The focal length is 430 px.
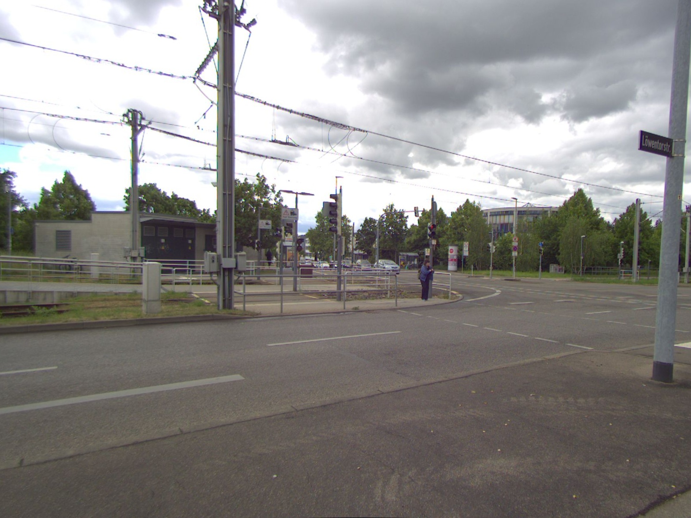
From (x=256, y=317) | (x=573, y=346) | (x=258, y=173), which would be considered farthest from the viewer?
(x=258, y=173)

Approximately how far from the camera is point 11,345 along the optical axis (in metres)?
6.83

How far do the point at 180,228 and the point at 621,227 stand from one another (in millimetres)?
65587

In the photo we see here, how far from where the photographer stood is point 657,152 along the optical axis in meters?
4.72

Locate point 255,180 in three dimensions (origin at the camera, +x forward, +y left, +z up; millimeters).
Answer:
(33446, 6999, 5904)

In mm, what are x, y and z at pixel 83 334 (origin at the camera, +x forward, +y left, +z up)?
(7849, 4719, -1316)

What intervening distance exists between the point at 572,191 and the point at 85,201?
216ft

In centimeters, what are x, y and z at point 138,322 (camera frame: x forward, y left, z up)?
(922, 440, -130)

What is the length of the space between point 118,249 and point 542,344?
2704 centimetres

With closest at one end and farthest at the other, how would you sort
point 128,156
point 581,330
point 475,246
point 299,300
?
point 581,330 → point 299,300 → point 128,156 → point 475,246

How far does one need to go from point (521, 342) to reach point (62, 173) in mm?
47540

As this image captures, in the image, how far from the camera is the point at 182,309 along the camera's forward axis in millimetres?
10121

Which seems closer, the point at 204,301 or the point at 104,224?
the point at 204,301

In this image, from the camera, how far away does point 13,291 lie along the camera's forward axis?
13669 mm

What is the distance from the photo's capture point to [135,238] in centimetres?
2711

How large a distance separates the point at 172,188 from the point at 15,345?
57.7 metres

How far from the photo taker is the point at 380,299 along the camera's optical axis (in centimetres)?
1451

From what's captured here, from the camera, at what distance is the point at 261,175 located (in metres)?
33.4

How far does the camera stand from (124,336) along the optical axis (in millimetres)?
7812

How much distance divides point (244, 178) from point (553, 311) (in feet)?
81.4

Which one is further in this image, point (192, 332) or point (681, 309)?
point (681, 309)

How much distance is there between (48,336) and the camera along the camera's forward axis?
7.56m

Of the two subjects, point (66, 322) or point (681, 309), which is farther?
point (681, 309)
